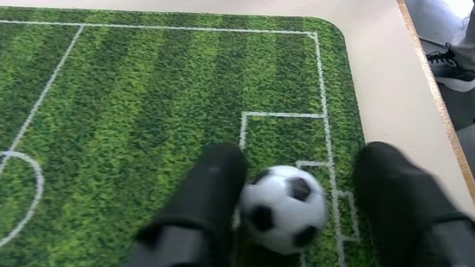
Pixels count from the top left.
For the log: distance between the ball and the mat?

77 mm

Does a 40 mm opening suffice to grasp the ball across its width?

Yes

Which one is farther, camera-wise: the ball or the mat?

The mat

